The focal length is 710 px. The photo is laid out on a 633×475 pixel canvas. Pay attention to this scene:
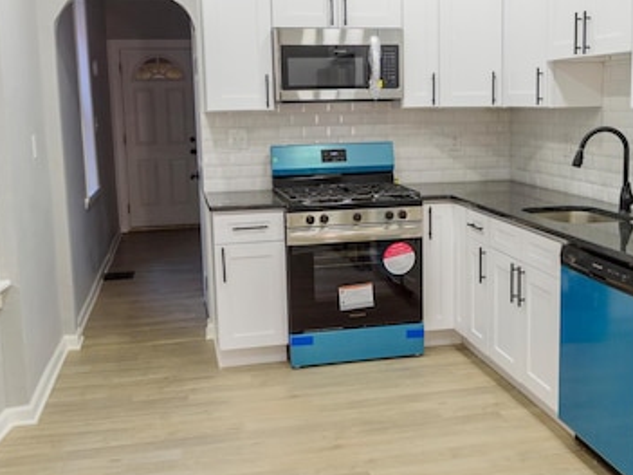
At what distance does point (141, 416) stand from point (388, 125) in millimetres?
2338

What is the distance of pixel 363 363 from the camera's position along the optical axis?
4107mm

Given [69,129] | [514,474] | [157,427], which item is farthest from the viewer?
[69,129]

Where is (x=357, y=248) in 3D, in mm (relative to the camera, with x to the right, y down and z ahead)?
(239, 60, 4007)

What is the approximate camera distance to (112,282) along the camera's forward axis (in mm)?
6106

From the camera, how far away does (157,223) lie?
8520mm

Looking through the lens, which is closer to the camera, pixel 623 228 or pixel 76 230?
pixel 623 228

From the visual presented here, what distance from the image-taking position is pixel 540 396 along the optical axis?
10.7ft

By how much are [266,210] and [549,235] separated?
1.59 m

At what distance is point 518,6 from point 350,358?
2222mm

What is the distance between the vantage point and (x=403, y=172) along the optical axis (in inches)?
185

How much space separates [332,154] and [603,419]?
2392 millimetres

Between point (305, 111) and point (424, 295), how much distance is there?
1.38 metres

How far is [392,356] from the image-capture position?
13.6 ft

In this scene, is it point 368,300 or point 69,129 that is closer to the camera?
point 368,300

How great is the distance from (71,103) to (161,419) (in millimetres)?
2516

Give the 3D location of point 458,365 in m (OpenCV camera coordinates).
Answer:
(0.81, 0.73, 4.02)

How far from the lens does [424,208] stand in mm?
4064

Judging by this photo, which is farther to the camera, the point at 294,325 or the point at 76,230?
the point at 76,230

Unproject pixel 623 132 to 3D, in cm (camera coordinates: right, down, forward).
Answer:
(155, -53, 348)

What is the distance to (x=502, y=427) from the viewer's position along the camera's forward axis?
10.6ft

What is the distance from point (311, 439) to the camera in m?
3.22

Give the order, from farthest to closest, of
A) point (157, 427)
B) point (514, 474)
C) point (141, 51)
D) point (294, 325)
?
point (141, 51) → point (294, 325) → point (157, 427) → point (514, 474)
